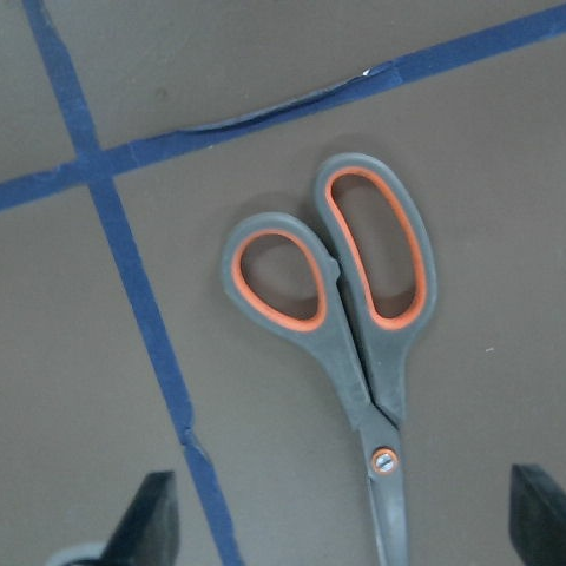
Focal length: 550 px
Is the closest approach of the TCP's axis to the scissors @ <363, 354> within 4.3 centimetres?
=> Yep
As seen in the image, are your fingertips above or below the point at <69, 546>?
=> Above
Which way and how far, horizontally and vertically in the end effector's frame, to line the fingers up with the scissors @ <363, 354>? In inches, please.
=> 0.5 inches right and 1.0 inches up
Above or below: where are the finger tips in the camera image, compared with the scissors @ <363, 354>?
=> Below
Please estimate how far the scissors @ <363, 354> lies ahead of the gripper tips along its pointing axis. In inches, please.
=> ~2.1 inches
